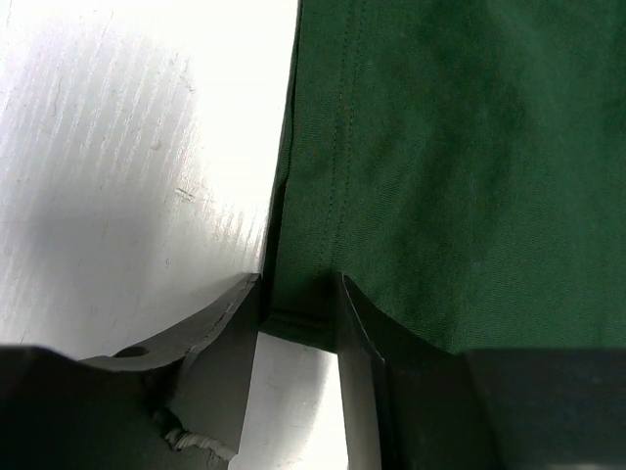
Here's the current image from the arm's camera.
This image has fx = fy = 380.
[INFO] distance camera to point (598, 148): 17.0 cm
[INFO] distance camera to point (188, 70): 13.8 cm
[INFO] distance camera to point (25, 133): 12.4 cm
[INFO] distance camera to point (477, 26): 15.4 cm
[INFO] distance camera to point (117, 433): 4.8 cm
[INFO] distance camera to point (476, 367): 3.3 cm
